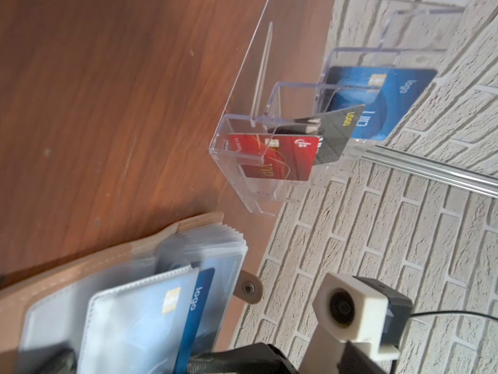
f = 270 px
**Question:** What planar nudge makes the fingers point straight at the blue credit card located at [403, 84]? In millimeters, please.
**Answer:** right: 111 mm; up: 76 mm

**Question:** What's the approach distance from the fingertips to the blue credit card located at [403, 84]? In millimeters, please.
**Answer:** 103 mm

